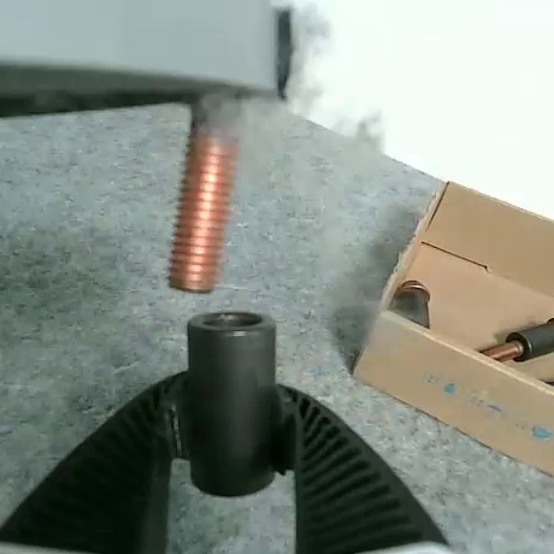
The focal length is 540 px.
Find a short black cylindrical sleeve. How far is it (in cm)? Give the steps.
Position in the image: (230, 390)
Edge pixels: (230, 311), (230, 496)
Size in pixels = 496 - 311 = 185 px
Physical size: about 4.0 cm
Depth = focal length * physical size / size in pixels = 540 * 4.0 / 185 = 11.7 cm
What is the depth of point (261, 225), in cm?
38.0
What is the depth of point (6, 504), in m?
0.217
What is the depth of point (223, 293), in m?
0.324
